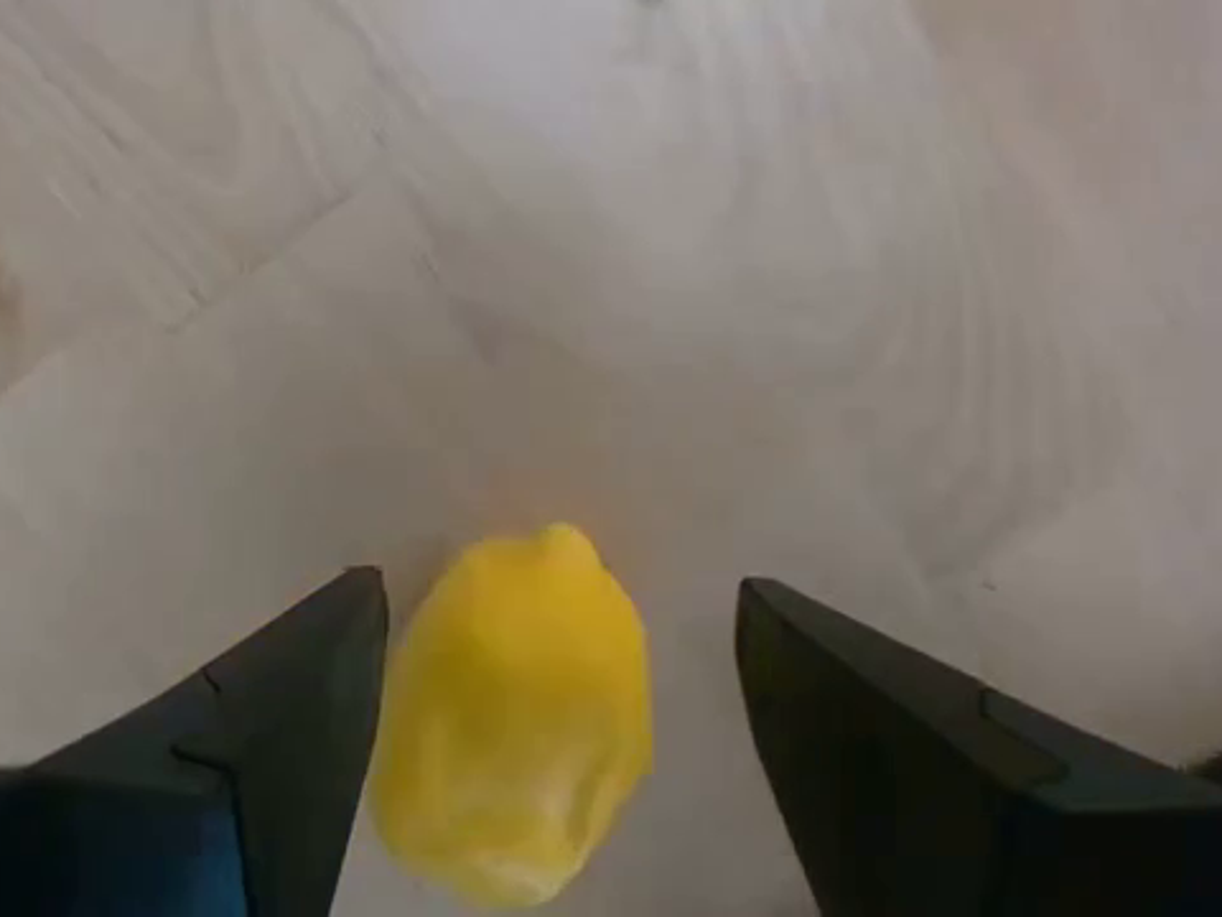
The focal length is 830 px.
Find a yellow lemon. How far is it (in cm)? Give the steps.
Position in the image: (510, 719)
Edges: (413, 870), (611, 573)
Size in pixels = √((611 − 413)² + (870 − 573)²) = 357 px
Actual size ≈ 5.6 cm
Depth = focal length × actual size / size in pixels = 830 × 5.6 / 357 = 13.0 cm
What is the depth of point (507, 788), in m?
0.120
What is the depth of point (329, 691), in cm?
7.7
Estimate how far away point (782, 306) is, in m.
0.148
